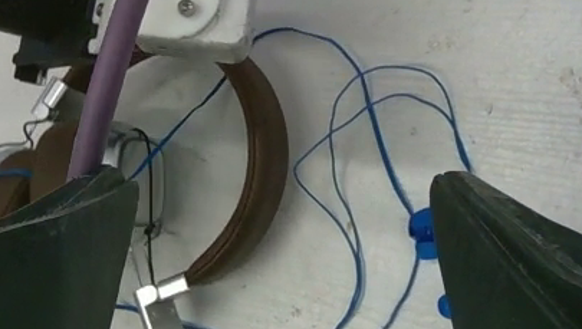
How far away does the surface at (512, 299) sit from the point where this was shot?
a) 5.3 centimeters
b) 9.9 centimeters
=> b
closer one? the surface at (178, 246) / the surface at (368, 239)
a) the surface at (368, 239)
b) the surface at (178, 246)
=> a
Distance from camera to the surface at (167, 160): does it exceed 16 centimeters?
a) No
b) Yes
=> b
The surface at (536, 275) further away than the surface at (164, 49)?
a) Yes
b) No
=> b
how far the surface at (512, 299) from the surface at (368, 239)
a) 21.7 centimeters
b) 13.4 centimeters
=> a
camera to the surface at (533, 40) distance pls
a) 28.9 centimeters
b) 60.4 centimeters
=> a
